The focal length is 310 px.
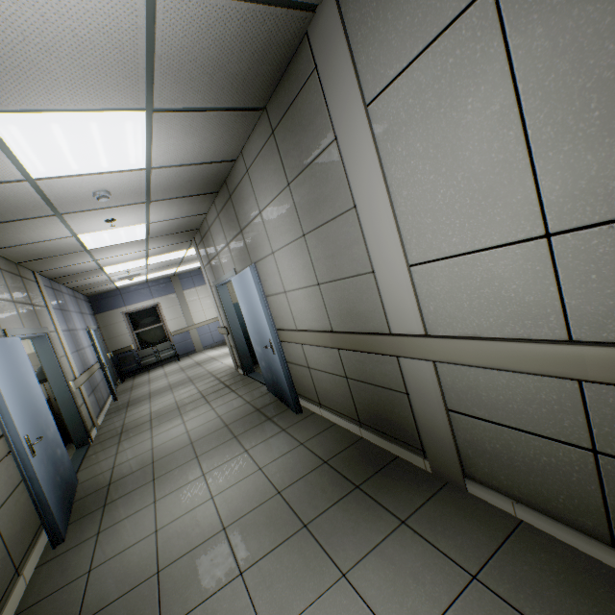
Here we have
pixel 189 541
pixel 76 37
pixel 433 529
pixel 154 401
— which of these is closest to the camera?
pixel 76 37

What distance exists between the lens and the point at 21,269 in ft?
17.0

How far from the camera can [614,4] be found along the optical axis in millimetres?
956

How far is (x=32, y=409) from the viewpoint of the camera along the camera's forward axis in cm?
332

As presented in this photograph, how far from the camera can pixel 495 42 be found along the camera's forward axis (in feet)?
4.06

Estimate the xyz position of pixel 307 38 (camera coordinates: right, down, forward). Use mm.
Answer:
(-3, -1837, 2104)

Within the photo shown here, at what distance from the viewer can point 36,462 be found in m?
2.89

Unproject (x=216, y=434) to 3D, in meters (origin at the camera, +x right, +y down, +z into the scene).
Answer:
(-1.26, 1.76, 4.25)

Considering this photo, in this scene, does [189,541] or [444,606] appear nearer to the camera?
[444,606]

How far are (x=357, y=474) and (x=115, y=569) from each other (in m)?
2.03

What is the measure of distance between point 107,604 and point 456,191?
341 centimetres

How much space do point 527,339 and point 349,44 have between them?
6.30ft

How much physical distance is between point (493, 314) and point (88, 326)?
34.9ft

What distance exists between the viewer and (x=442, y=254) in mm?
1738

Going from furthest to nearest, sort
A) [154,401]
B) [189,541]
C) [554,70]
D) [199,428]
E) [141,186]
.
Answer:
[154,401] > [199,428] > [141,186] > [189,541] > [554,70]

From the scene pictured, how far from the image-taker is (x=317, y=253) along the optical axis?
2826mm

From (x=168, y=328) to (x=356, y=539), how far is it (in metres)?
11.9

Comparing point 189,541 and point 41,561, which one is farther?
point 41,561

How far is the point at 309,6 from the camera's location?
1.89 meters

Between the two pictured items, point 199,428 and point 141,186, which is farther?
point 199,428

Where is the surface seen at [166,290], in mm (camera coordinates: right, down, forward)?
(-5680, -678, 12406)

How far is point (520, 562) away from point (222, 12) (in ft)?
11.1

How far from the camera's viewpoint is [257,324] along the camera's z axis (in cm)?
446
